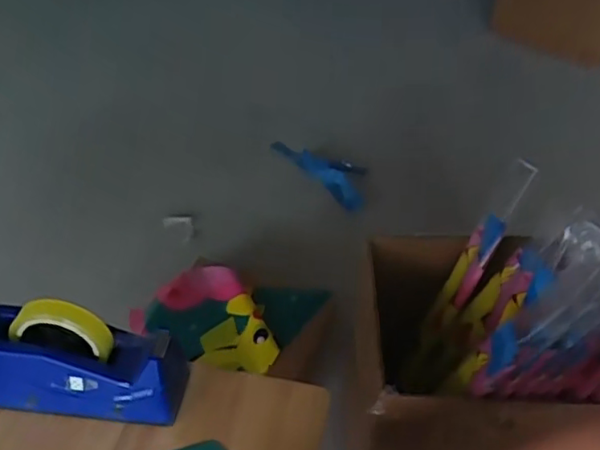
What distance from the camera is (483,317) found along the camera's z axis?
0.97 metres

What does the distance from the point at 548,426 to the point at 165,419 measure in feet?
1.61

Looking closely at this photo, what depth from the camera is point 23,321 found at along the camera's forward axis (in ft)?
1.97

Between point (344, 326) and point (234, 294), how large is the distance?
36.3 cm

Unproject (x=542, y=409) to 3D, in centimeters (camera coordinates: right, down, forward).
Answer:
(31.5, 24.0, 77.2)

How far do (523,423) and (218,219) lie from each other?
3.583 feet

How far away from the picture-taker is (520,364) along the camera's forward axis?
0.72 metres

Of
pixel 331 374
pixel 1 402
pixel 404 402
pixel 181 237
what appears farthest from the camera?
pixel 181 237

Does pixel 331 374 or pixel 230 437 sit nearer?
pixel 230 437

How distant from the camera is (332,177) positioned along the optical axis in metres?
1.86

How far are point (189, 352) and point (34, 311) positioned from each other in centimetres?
69.2

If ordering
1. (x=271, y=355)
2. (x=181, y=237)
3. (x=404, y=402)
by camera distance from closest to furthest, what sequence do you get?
(x=404, y=402) < (x=271, y=355) < (x=181, y=237)

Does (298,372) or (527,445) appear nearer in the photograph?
(527,445)

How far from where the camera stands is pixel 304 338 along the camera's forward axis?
125.4 centimetres

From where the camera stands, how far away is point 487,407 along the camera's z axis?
2.534 ft

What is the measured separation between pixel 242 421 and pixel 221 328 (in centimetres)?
65.5

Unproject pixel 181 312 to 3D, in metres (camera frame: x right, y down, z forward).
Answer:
(-0.259, 0.192, 1.310)

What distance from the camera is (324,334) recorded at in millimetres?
1183

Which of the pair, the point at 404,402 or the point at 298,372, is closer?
the point at 404,402

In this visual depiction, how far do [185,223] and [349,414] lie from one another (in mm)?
909

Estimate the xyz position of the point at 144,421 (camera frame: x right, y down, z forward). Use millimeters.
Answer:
(-165, 207, 635)

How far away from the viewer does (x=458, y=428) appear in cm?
78.9

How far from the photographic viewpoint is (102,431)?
0.66m
